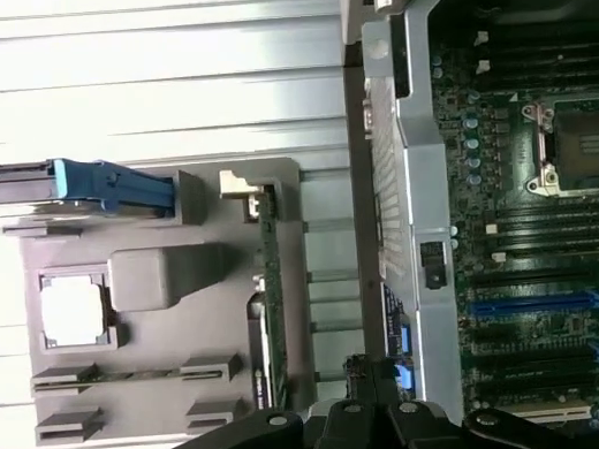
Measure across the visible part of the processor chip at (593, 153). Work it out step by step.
Actual span ≈ 5.5 cm
Endpoints: (593, 112), (594, 187)
Span in the image = sqrt((594 - 593)^2 + (187 - 112)^2) = 75 px
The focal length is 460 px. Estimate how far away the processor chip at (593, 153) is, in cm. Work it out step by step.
Distance from the camera = focal length * actual span / span in the image = 460 * 5.5 / 75 = 33.7 cm
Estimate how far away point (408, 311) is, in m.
0.21
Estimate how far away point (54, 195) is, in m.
0.20
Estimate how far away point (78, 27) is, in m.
0.35
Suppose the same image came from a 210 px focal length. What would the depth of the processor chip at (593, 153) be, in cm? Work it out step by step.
Distance from the camera = focal length * actual span / span in the image = 210 * 5.5 / 75 = 15.4 cm
